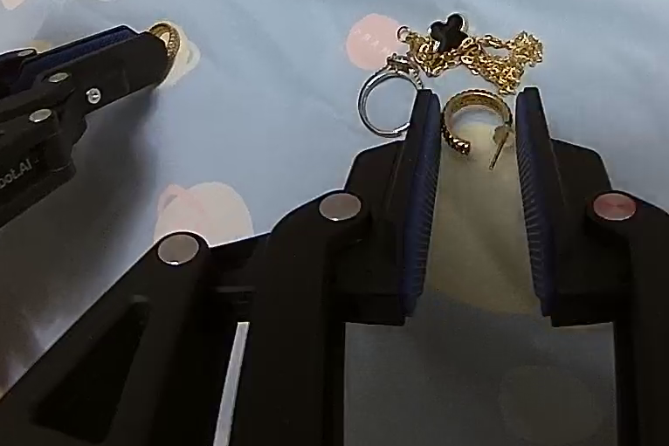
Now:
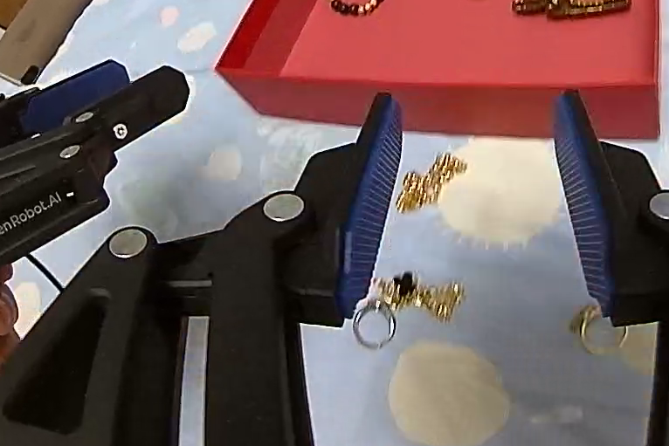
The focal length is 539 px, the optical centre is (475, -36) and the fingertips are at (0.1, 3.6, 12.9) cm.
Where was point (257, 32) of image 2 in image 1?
out of view
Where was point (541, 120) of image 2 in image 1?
out of view
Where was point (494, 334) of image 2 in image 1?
[588, 116]
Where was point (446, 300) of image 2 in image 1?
[512, 60]
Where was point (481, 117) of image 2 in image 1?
out of view
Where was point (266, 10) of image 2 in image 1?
out of view
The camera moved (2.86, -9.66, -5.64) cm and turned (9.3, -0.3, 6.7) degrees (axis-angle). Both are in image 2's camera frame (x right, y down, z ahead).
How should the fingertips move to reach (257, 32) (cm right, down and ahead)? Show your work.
In image 1: out of view, so can't triangulate
Depth by eye ≈ 31.7 cm
Right of the camera ≈ -13.7 cm
Down from the camera ≈ 4.3 cm
Offset = (right, down, depth) − fingertips = (-13.7, 4.3, 31.7) − (0.1, 3.6, 12.9) = (-13.8, 0.7, 18.8) cm
Between the fingers? no
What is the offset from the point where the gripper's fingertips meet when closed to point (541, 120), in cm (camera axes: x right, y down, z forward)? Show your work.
In image 1: out of view, so can't triangulate
Depth by eye ≈ 23.4 cm
Right of the camera ≈ 3.0 cm
Down from the camera ≈ 7.0 cm
Offset = (right, down, depth) − fingertips = (3.0, 7.0, 23.4) − (0.1, 3.6, 12.9) = (2.9, 3.4, 10.5) cm
Between the fingers? no
